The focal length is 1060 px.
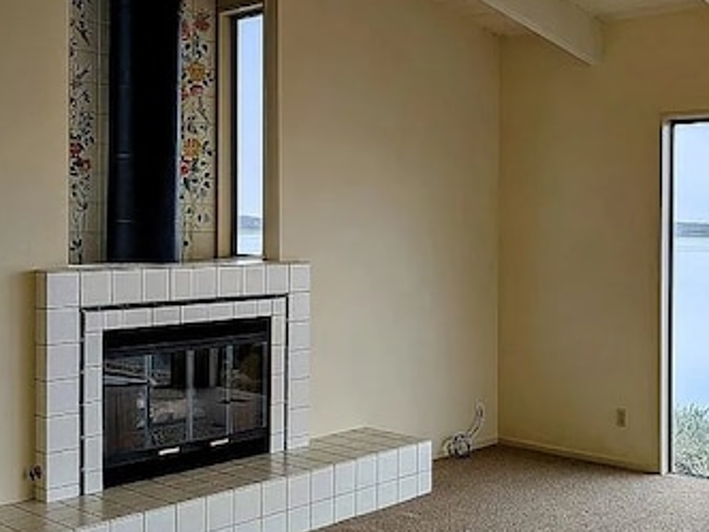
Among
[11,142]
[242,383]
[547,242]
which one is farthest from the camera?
[547,242]

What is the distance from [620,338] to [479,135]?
5.07ft

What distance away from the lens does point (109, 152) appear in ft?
17.8

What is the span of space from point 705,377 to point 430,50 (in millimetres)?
2471

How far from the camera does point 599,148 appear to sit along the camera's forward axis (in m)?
6.13

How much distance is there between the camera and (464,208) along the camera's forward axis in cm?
651

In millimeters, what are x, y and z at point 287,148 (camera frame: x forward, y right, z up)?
(5498, -342, 606)

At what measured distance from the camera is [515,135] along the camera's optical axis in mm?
6582

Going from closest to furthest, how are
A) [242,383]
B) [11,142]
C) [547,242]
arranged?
[11,142] < [242,383] < [547,242]

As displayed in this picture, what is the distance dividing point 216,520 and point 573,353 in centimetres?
261

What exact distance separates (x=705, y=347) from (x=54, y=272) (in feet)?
11.4

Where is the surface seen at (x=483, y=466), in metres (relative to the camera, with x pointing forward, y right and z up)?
(6.12, 0.75, -1.17)

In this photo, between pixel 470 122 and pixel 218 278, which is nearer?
pixel 218 278

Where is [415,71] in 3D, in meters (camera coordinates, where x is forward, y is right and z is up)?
(6.12, 0.36, 1.13)

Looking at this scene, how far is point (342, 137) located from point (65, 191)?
5.41 ft

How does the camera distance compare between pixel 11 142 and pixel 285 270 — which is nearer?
pixel 11 142

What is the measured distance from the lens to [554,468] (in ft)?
19.9

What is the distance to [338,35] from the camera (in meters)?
5.71

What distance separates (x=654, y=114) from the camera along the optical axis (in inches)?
230

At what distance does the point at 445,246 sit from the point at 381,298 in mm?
618

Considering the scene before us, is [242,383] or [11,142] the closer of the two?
[11,142]

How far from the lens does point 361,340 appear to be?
594 centimetres

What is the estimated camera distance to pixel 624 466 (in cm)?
605
